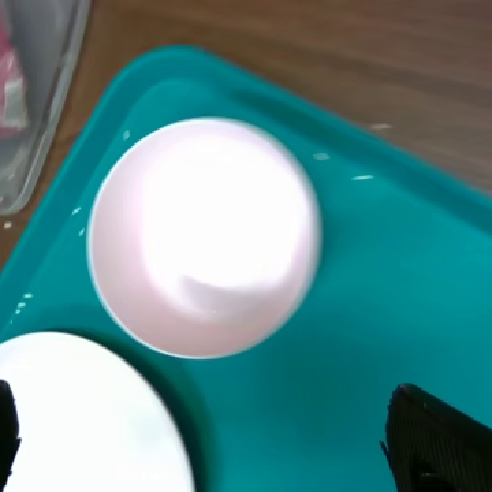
Measured against the plate at x=81, y=409, the bowl at x=204, y=234 falls to the right in the image.
Vertical direction in the photo, the plate at x=81, y=409 to the bowl at x=204, y=234: up.
